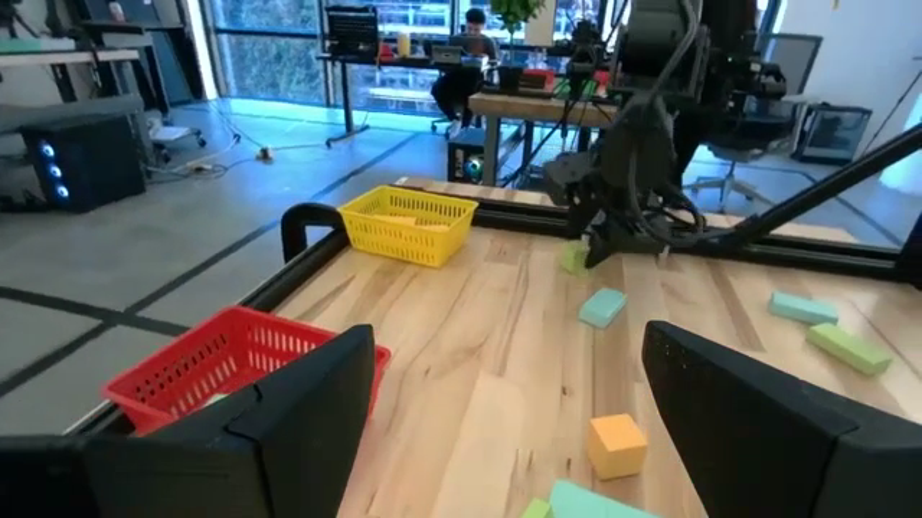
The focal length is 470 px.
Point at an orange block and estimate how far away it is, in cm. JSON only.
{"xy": [615, 443], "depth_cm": 31.1}
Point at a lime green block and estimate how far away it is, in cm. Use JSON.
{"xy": [856, 351], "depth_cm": 43.6}
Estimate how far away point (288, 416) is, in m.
0.067
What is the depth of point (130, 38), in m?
3.243
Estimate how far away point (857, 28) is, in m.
3.564
